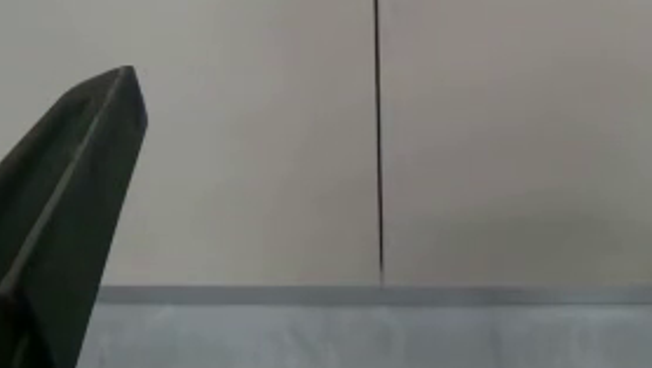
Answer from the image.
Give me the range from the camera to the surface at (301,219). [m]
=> Approx. 0.626 metres.
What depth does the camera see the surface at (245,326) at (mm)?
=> Approx. 798 millimetres.
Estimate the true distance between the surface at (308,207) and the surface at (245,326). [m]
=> Approx. 0.233 metres.
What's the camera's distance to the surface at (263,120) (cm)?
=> Approx. 54.4 centimetres.
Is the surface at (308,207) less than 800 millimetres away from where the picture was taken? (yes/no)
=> Yes.
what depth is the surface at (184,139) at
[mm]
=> Approx. 562 millimetres.
